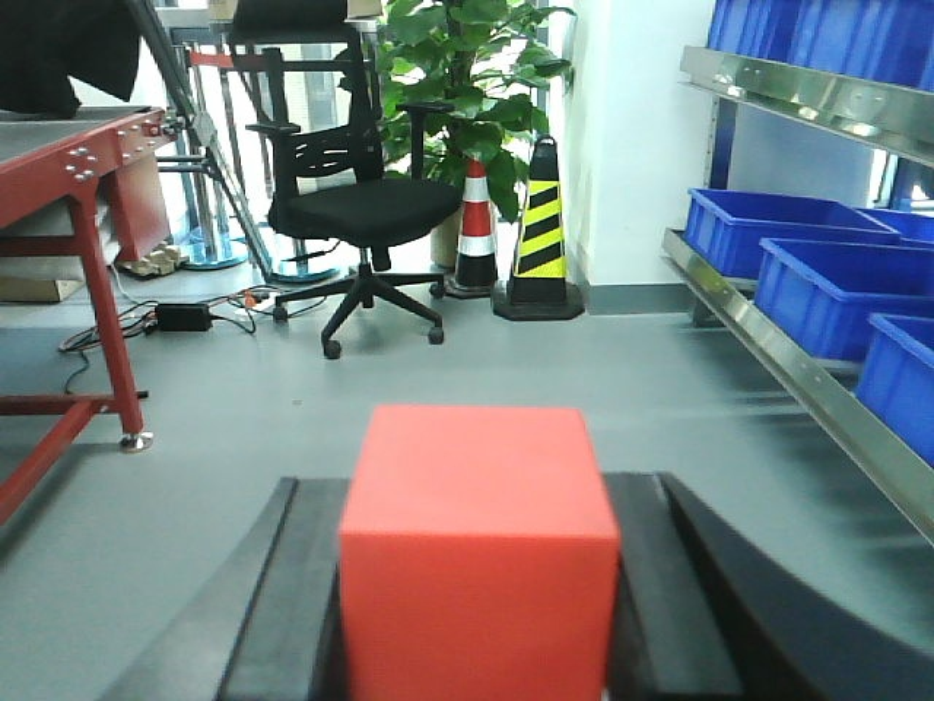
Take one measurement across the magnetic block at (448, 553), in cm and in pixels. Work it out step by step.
True span: about 3.1 cm
Opposite edges: (340, 553), (618, 553)
Span in the image = 618 - 340 = 278 px
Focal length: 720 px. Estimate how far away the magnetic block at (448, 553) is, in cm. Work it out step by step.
Depth = focal length * true span / span in the image = 720 * 3.1 / 278 = 8.0 cm
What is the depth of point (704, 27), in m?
2.219
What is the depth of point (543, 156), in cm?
244.2
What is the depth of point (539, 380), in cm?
216.7
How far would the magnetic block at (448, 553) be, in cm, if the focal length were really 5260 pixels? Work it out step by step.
Depth = focal length * true span / span in the image = 5260 * 3.1 / 278 = 58.7 cm
